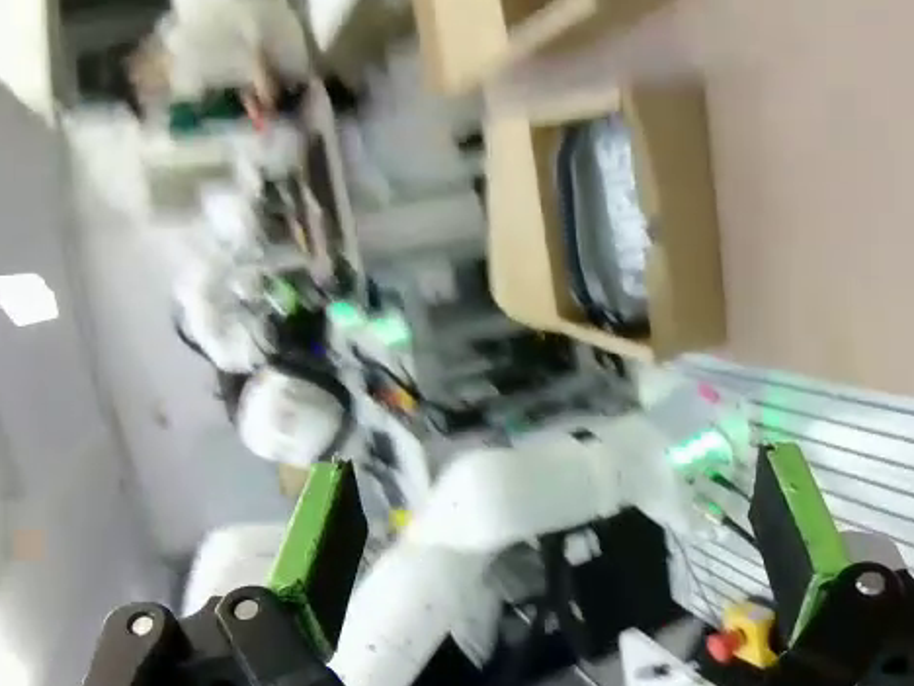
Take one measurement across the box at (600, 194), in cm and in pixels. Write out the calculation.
True span ≈ 25.3 cm
Edges: (594, 94), (611, 353)
Span in pixels = sqrt((611 - 594)^2 + (353 - 94)^2) = 260 px
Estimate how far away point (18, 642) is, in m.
2.213
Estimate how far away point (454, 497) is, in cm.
78.3
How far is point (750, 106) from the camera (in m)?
0.559
